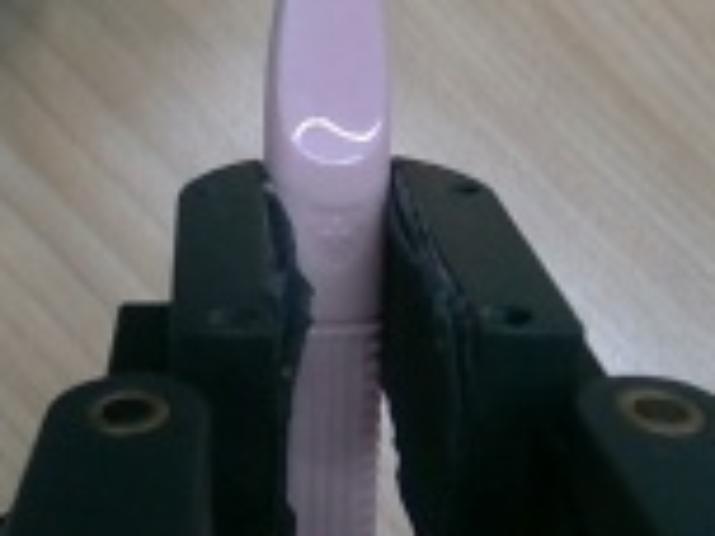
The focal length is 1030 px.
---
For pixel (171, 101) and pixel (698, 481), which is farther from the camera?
The farther one is pixel (171, 101).
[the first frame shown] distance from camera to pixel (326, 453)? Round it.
Roughly 9 centimeters.
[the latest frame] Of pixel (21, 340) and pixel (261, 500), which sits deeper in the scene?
Pixel (21, 340) lies farther out.
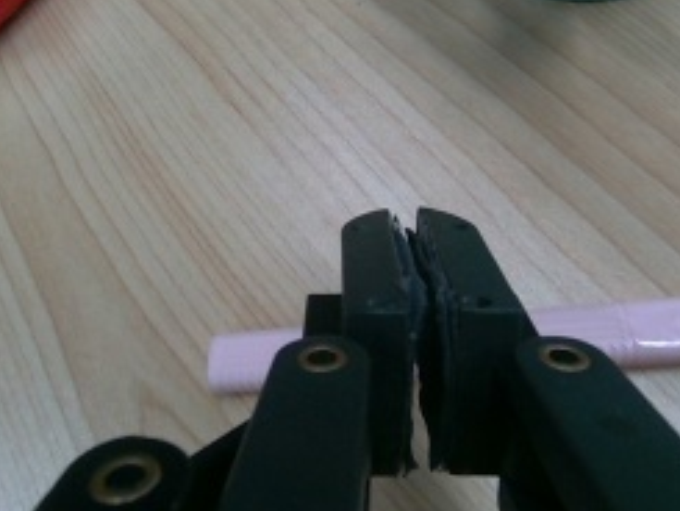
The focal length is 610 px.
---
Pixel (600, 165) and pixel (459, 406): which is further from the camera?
Pixel (600, 165), by depth.
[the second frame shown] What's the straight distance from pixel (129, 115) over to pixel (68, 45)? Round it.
They're about 4 centimeters apart.
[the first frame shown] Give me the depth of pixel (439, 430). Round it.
That's 8 centimeters.
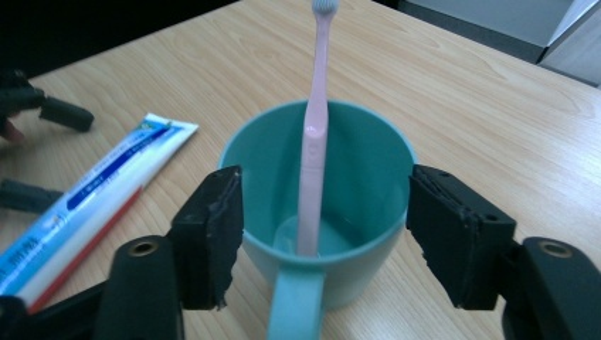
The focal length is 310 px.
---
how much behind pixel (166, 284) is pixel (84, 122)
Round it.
24 centimeters.
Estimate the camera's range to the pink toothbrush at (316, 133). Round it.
Looks like 15 centimeters.
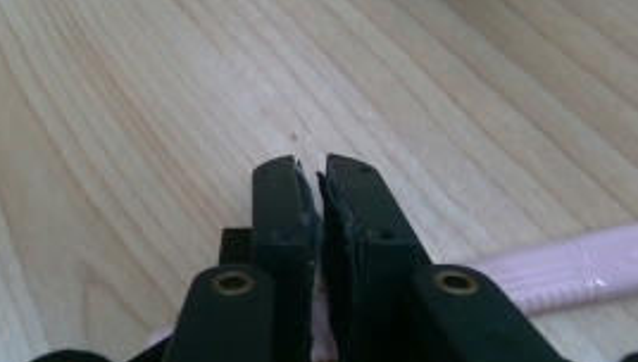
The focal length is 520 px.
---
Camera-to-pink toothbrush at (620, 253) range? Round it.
Roughly 11 centimeters.
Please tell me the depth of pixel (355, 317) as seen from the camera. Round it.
It's roughly 7 centimeters from the lens.
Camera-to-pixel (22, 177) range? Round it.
Its depth is about 12 centimeters.
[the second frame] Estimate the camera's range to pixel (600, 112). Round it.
Maybe 15 centimeters.
